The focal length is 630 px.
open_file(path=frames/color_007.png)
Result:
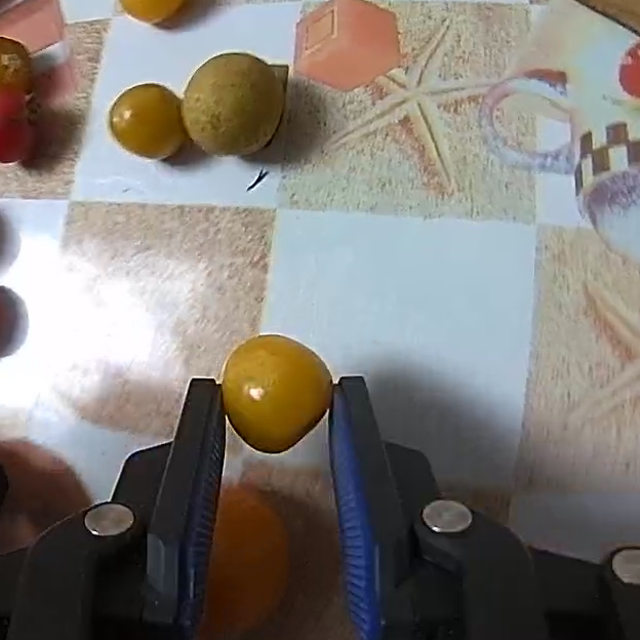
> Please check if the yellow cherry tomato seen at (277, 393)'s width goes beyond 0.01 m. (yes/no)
yes
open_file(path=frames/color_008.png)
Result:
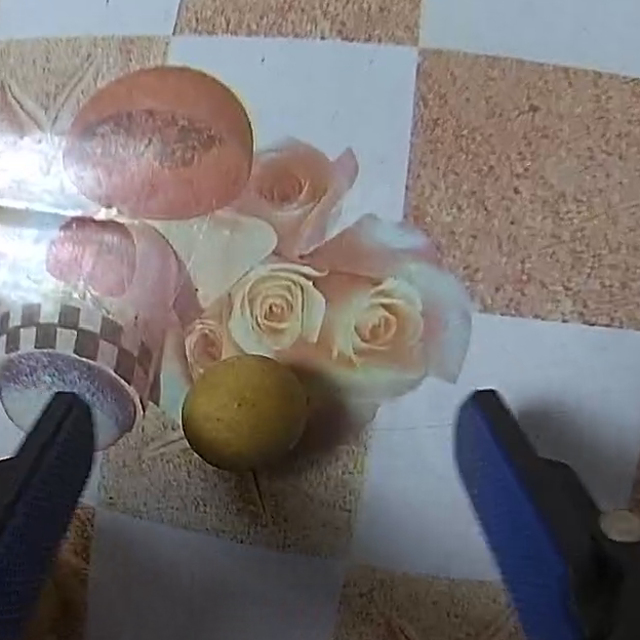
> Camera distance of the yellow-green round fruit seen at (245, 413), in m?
I'd say 0.125 m.
